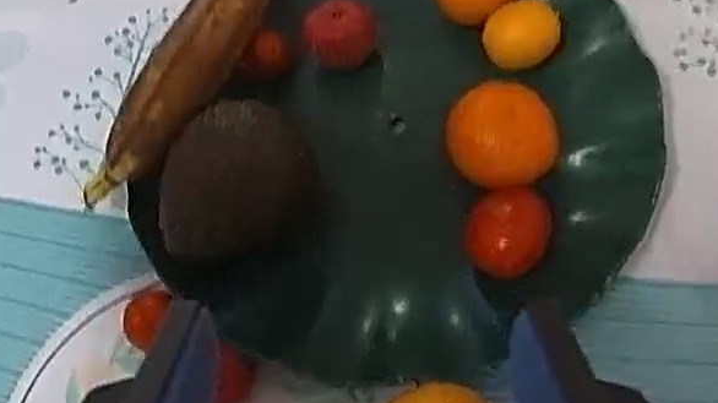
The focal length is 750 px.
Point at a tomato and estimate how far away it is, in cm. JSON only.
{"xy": [507, 230], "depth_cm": 28.5}
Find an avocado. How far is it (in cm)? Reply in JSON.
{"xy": [232, 181], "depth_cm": 28.3}
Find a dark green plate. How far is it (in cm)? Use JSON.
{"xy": [360, 261], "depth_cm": 31.2}
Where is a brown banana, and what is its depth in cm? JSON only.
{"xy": [195, 65], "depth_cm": 31.1}
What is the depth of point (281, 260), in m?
0.31
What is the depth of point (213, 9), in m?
0.32
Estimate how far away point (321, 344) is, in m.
0.28
